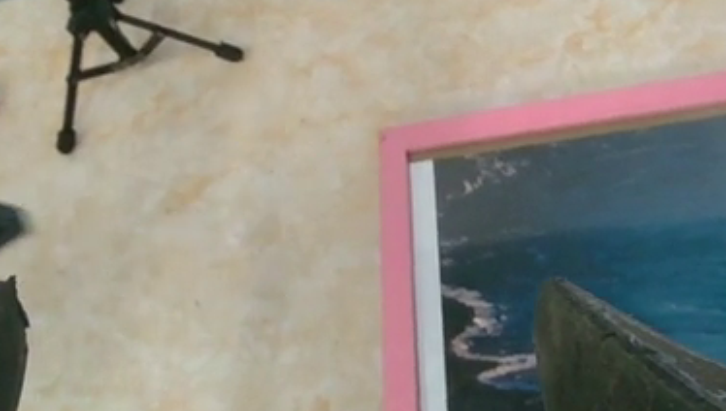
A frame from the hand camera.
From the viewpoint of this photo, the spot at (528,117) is 58 cm away.
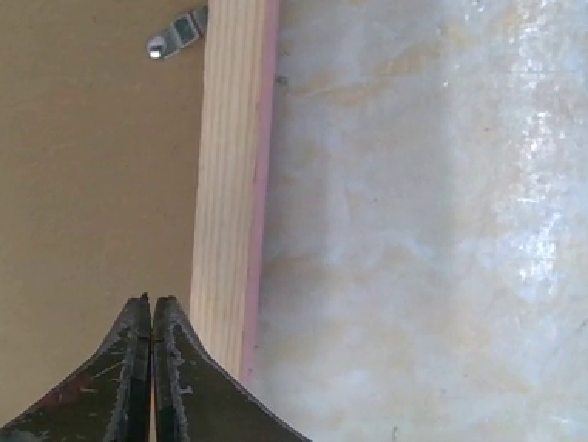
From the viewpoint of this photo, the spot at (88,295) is 26 cm away.
